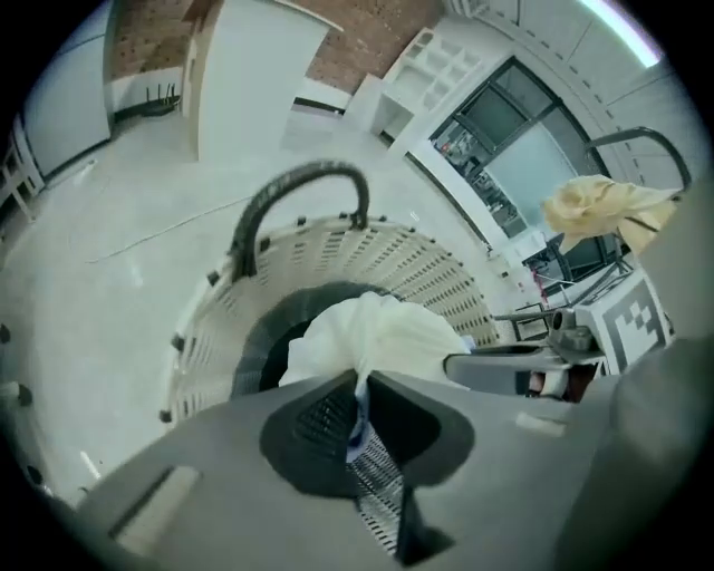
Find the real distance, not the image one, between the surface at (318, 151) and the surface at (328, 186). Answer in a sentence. The segment joining the surface at (318, 151) and the surface at (328, 186) has a length of 454 mm.
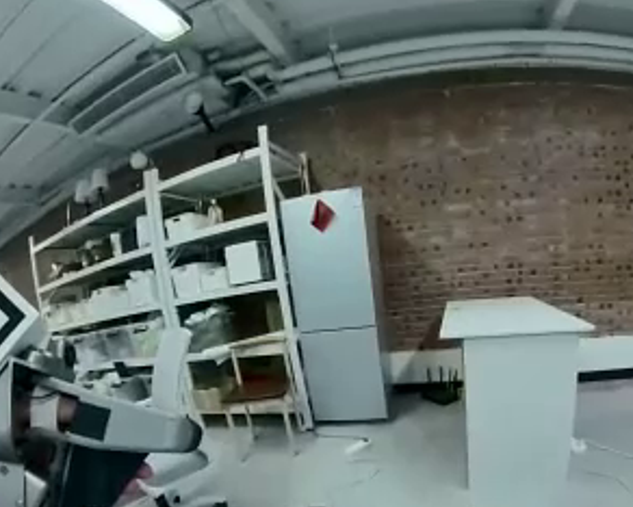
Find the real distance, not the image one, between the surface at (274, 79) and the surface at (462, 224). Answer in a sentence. The segment joining the surface at (274, 79) and the surface at (462, 224) has a length of 1731 mm.
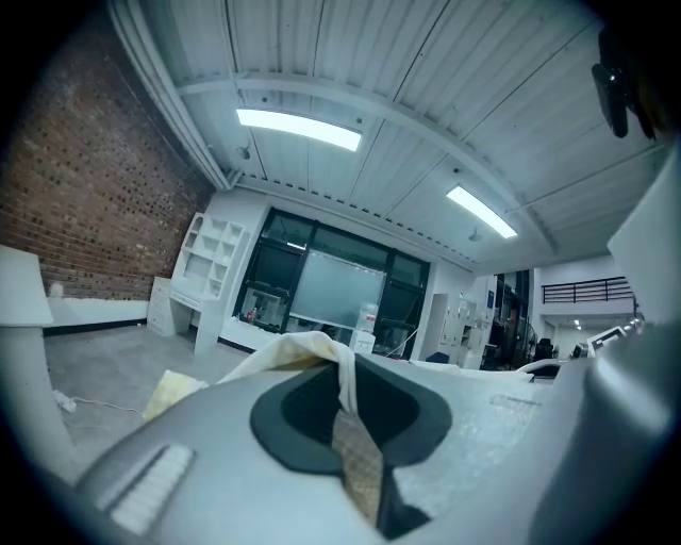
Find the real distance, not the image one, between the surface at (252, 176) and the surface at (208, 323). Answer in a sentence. The segment joining the surface at (252, 176) and the surface at (208, 323) has a length of 2579 mm.
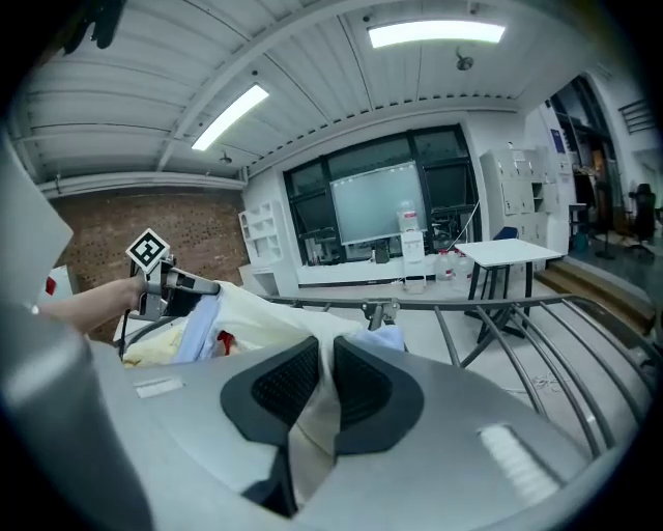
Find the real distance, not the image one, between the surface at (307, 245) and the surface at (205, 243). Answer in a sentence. The segment joining the surface at (307, 245) and the surface at (205, 243) has a length of 2091 mm.
